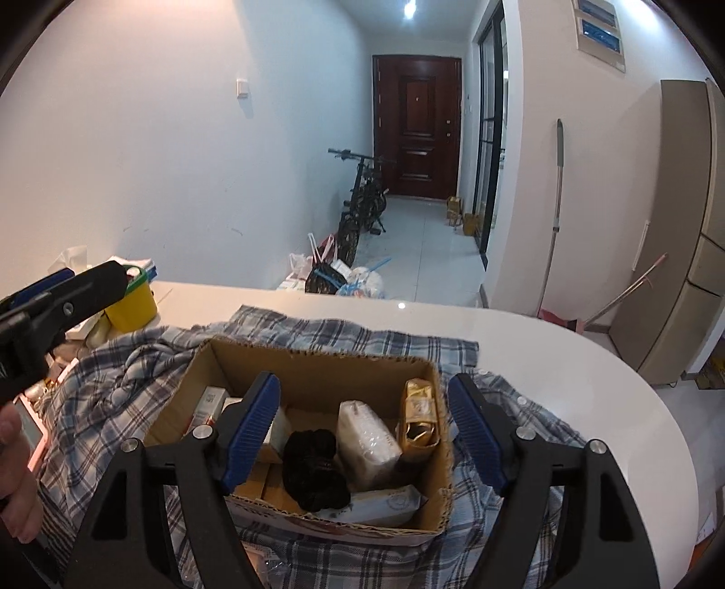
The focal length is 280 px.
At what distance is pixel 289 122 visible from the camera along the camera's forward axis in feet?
4.56

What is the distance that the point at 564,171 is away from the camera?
972mm

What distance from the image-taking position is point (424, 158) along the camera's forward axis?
11.436 feet

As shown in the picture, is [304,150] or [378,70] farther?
[378,70]

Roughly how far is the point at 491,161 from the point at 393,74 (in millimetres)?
2251

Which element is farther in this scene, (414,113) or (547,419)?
(414,113)

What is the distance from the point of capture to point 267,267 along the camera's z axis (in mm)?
1475

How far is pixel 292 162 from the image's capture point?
154.2 centimetres

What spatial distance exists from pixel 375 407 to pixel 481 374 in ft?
0.47

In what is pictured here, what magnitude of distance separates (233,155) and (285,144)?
50.3 cm

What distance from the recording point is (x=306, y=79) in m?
1.41

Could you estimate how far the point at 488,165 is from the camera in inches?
81.94

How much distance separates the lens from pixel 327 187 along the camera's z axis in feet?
7.14

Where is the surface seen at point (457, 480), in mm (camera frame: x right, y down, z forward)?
(81, 151, 192)

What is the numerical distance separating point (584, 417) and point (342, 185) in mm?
2644

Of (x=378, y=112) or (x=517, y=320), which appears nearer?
(x=517, y=320)

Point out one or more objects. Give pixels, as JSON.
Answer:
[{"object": "plaid cloth", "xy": [113, 385]}]

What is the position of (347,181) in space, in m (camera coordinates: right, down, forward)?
(-0.144, -1.238, 2.657)
